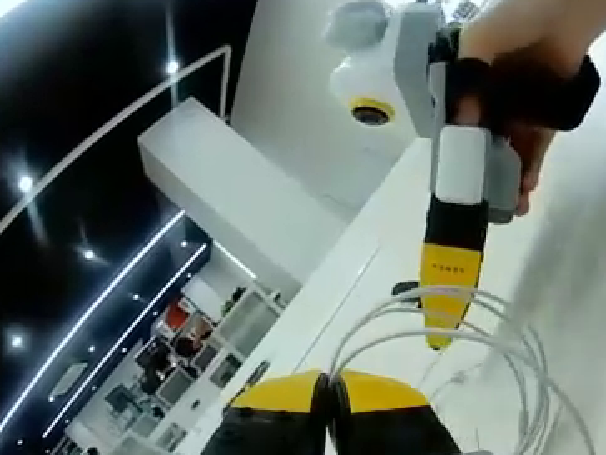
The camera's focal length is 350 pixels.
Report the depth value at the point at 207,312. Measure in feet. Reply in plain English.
The camera sees the point at 207,312 at a depth of 15.9 ft.
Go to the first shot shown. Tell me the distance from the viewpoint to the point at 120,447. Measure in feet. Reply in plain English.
By my estimate, the point at 120,447 is 5.4 ft from the camera.
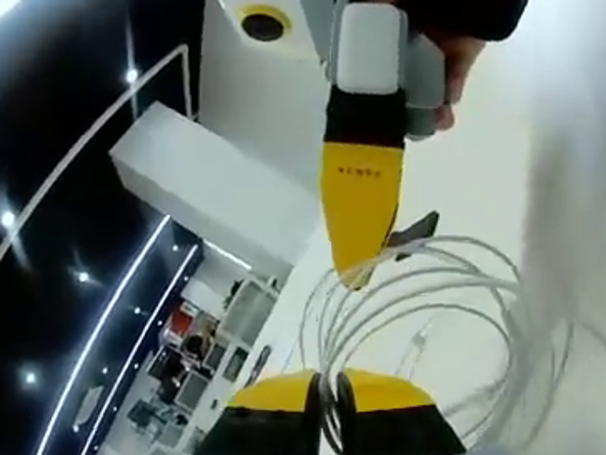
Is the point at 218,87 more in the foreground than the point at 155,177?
No
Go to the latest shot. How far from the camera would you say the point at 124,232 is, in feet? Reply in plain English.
The estimated depth of the point at 124,232 from the camera is 13.1 ft.
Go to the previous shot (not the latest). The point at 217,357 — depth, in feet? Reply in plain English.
The point at 217,357 has a depth from the camera of 7.4 ft.
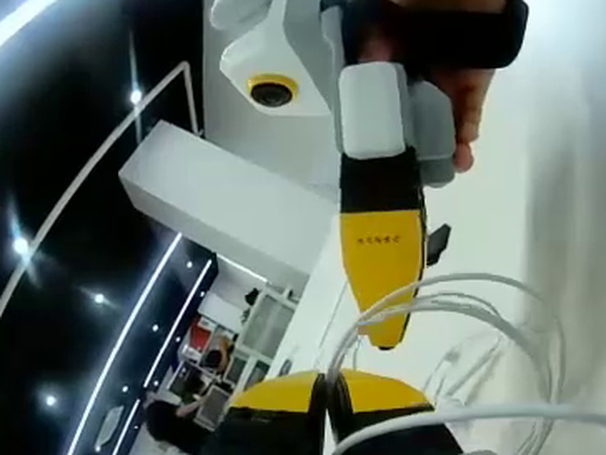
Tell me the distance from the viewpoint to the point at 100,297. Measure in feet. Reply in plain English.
The camera is separated from the point at 100,297 by 11.9 ft.
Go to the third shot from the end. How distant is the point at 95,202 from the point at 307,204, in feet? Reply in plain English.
The straight-line distance between the point at 307,204 and the point at 95,202 is 7.2 ft.
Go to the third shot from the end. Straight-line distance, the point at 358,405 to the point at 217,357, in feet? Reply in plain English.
The distance of the point at 358,405 from the point at 217,357 is about 7.9 ft.
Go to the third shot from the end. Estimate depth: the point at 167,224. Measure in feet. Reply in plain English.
Measured from the camera, the point at 167,224 is 15.2 ft away.
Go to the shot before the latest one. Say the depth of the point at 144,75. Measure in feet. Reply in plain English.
The distance from the camera to the point at 144,75 is 9.0 ft.
